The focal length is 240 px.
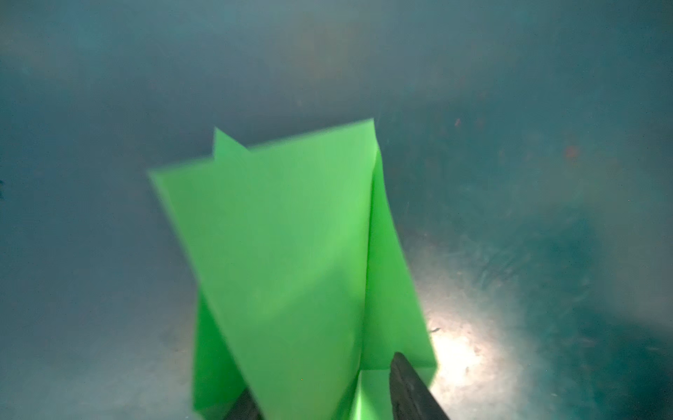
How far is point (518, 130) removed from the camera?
0.111 metres

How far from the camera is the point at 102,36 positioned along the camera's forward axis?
122 mm

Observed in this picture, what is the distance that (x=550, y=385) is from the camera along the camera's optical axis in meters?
0.113

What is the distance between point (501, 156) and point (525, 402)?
11.2 centimetres

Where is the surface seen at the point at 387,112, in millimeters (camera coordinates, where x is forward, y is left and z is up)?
(114, -26, 48)

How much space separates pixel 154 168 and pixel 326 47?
4.14 inches

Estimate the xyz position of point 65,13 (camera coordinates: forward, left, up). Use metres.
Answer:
(0.123, 0.140, 0.101)

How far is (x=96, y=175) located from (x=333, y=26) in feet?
0.468

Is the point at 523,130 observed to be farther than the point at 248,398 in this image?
Yes

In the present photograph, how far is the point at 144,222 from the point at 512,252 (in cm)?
18.6

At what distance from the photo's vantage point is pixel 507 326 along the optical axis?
0.372 feet

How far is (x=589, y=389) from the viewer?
0.366ft

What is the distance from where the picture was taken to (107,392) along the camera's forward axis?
0.127 meters

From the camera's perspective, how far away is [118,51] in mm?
122

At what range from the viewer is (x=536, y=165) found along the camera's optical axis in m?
0.111

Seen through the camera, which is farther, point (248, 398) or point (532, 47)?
point (532, 47)

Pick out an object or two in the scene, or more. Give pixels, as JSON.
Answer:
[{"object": "plane", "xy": [291, 254]}]
